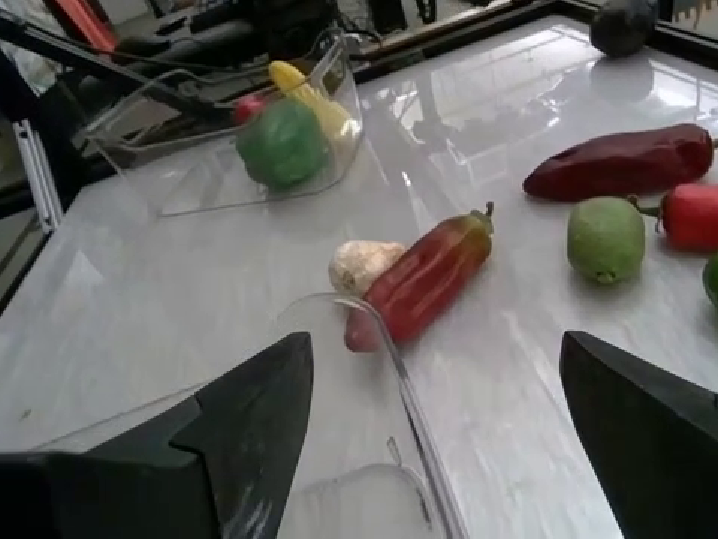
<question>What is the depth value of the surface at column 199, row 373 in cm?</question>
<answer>Approximately 34.3 centimetres.</answer>
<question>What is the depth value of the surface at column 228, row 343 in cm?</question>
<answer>Approximately 35.7 centimetres.</answer>
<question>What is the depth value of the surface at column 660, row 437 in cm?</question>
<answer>Approximately 7.0 centimetres.</answer>
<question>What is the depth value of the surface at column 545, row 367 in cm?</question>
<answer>Approximately 25.8 centimetres.</answer>
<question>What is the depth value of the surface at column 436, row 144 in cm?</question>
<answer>Approximately 48.8 centimetres.</answer>
